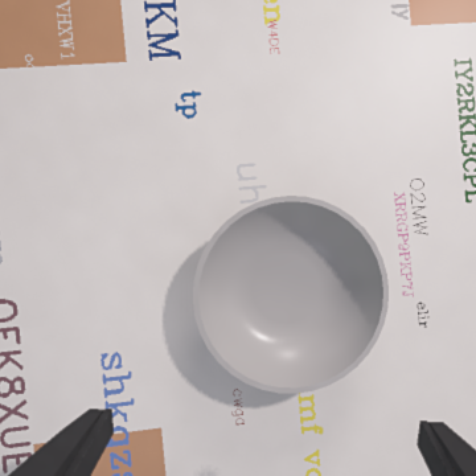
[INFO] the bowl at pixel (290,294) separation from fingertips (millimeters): 108
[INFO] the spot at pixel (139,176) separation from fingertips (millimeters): 156
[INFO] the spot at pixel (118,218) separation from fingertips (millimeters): 148
